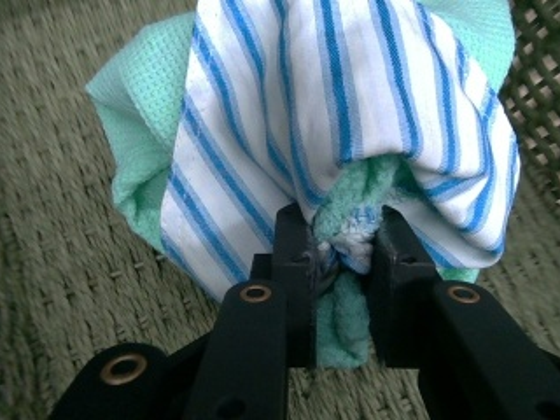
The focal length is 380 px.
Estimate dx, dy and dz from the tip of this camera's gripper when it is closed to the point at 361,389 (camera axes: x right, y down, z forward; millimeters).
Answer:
(20, 72, 54)

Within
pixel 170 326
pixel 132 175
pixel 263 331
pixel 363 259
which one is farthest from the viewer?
pixel 170 326

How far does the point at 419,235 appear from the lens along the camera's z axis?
0.322 feet

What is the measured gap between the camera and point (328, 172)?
0.262 ft

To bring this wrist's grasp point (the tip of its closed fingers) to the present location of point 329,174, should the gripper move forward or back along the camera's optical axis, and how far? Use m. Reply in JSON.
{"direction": "back", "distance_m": 0.033}

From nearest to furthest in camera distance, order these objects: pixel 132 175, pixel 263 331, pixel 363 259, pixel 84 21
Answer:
pixel 263 331, pixel 363 259, pixel 132 175, pixel 84 21

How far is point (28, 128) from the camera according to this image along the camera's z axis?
201mm

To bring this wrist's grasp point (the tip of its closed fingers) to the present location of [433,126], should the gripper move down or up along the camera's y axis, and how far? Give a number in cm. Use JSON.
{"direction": "up", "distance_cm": 2.5}

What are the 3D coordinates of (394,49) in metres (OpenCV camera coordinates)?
(0.024, -0.033, 0.077)

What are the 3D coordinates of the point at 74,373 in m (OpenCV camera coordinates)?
(-0.089, 0.071, 0.169)

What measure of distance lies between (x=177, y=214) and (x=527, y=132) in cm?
17.7

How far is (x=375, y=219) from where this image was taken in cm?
9.2

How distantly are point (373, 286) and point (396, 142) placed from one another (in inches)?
1.38

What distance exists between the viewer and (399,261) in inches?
3.04

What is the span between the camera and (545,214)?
0.187 m

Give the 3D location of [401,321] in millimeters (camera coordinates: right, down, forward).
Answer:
(26, 23, 78)

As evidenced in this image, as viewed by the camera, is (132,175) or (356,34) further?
(132,175)

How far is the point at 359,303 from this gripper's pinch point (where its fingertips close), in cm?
2.4

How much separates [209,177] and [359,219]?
0.043 m

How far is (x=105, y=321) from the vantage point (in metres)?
0.175

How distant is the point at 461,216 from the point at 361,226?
0.076 feet

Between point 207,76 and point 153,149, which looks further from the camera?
point 153,149

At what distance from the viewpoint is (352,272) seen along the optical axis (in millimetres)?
97

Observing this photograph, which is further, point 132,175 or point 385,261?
point 132,175

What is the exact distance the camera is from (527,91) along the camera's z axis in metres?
0.176

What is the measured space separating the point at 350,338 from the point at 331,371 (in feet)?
0.258

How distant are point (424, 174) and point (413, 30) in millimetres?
31
